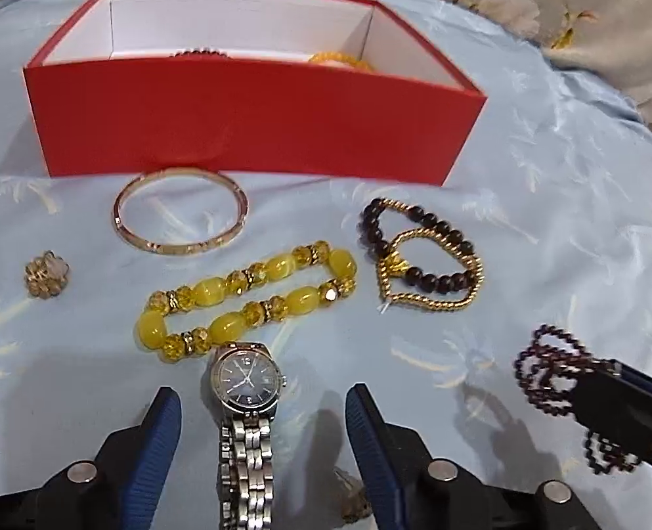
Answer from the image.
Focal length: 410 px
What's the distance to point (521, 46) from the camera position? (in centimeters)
around 49.4 cm
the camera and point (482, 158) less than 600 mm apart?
yes
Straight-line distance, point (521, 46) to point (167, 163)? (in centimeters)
around 56.3 cm
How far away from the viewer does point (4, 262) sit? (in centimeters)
around 13.3 cm
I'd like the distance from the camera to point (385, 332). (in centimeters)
around 16.1 cm
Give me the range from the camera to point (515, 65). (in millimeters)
around 440 mm
